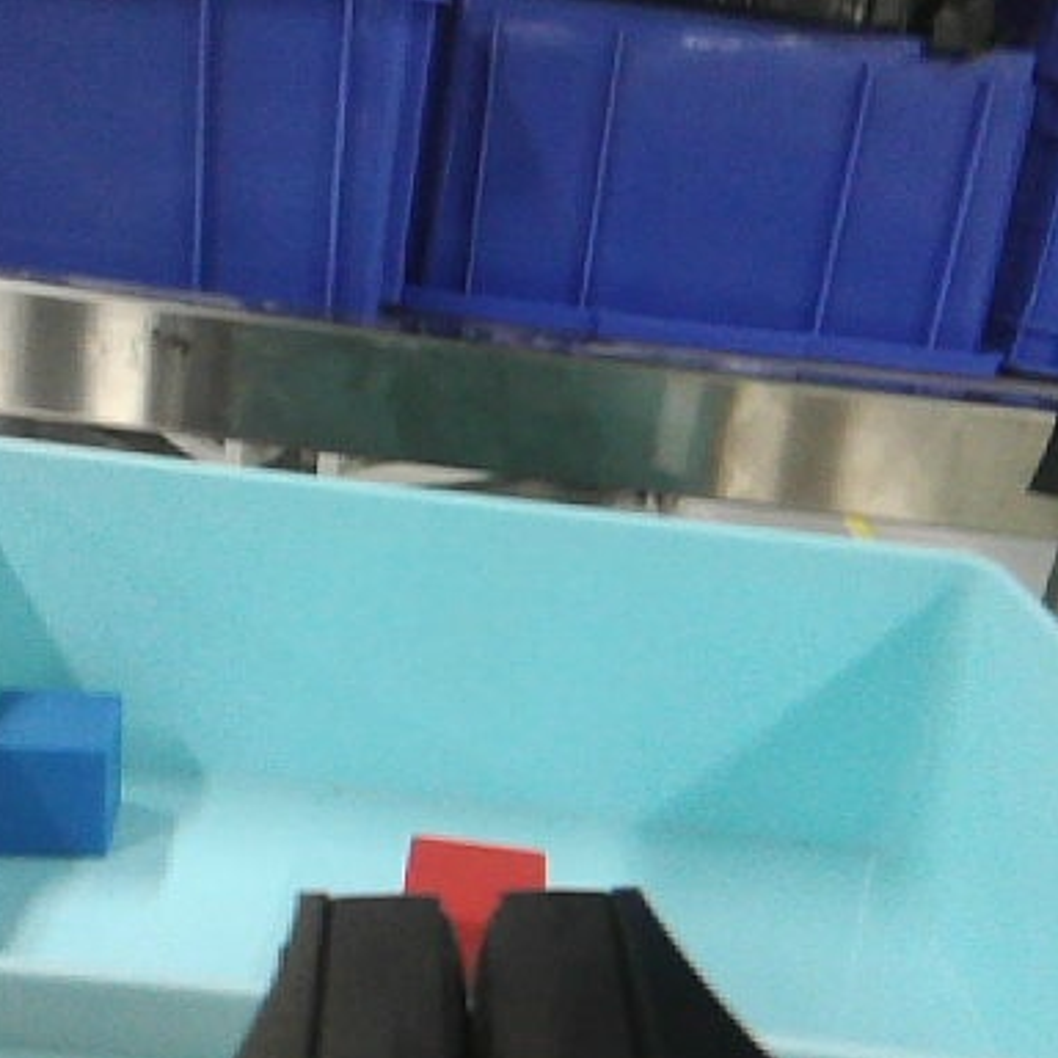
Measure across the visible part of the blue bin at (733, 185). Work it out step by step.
Physical span ≈ 32.5 cm
Endpoints: (441, 149), (1004, 220)
Span in the image = √((1004 − 441)² + (220 − 149)²) = 567 px
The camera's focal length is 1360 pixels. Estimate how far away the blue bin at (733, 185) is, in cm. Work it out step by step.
Distance from the camera = focal length × physical span / span in the image = 1360 × 32.5 / 567 = 78.0 cm
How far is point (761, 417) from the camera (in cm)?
62.2
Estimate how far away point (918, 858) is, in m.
0.414
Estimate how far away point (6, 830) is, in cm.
37.1
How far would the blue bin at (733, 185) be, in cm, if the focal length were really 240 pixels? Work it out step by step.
Distance from the camera = focal length × physical span / span in the image = 240 × 32.5 / 567 = 13.8 cm
